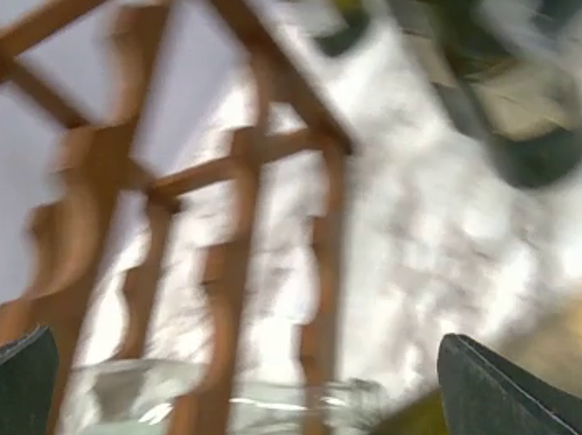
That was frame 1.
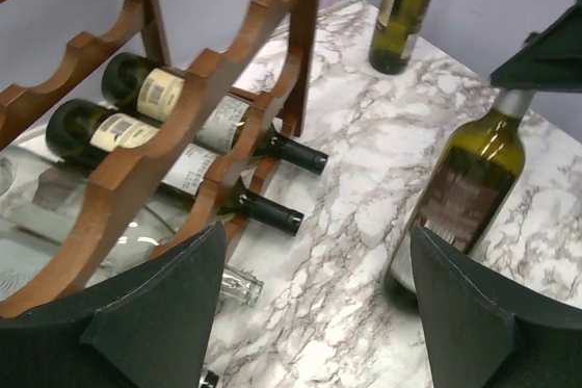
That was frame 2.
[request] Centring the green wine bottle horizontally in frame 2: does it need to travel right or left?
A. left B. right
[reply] B. right
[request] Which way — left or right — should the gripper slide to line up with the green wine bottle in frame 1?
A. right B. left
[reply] A. right
